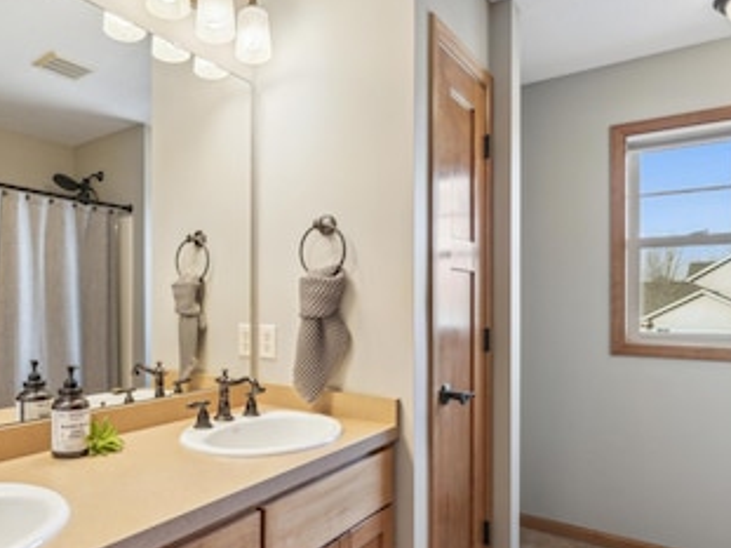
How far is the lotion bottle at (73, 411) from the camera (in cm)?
131.8
